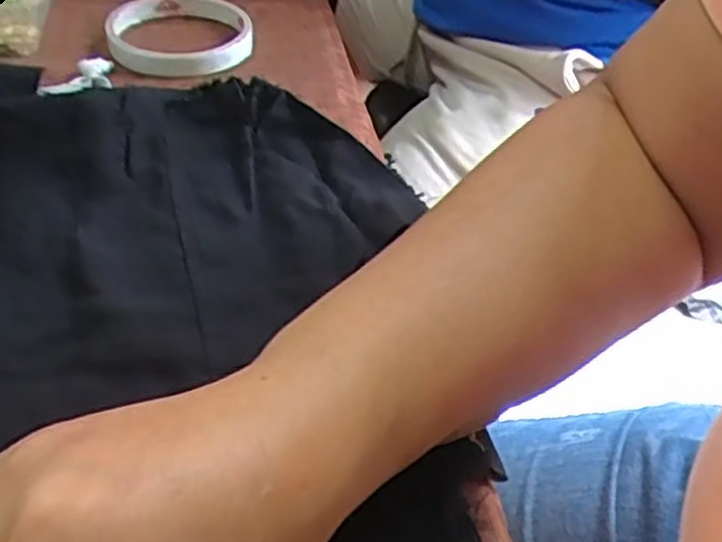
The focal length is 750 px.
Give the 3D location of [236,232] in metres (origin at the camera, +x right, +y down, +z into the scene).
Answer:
(-0.053, -0.016, 0.320)

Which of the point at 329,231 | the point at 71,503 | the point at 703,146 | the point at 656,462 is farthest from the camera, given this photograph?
the point at 656,462

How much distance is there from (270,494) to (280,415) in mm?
22

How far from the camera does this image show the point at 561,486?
41.3 centimetres

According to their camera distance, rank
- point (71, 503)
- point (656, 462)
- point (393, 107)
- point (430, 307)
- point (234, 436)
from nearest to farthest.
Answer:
point (71, 503), point (234, 436), point (430, 307), point (656, 462), point (393, 107)

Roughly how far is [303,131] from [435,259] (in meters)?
0.157

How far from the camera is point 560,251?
24.5 centimetres

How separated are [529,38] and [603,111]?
1.410 ft

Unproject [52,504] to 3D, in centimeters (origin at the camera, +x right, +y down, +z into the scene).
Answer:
(-6.3, 4.8, 15.3)

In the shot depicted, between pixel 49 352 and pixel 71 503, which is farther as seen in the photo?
pixel 49 352

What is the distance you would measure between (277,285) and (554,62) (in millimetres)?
419

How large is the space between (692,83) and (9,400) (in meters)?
0.252

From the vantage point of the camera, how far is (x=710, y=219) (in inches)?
10.77

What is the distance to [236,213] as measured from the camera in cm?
32.8

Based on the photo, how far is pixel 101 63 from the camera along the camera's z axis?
0.408m

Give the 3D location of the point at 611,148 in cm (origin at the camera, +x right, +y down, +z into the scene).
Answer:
(9.0, -4.4, 26.9)

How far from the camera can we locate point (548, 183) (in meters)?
0.262

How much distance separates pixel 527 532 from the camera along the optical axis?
1.338 feet

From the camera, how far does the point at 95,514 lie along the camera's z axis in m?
0.153

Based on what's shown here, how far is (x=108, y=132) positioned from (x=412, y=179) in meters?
0.316

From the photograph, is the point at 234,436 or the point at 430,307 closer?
the point at 234,436

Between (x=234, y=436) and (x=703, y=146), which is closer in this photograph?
(x=234, y=436)

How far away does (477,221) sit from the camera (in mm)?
247
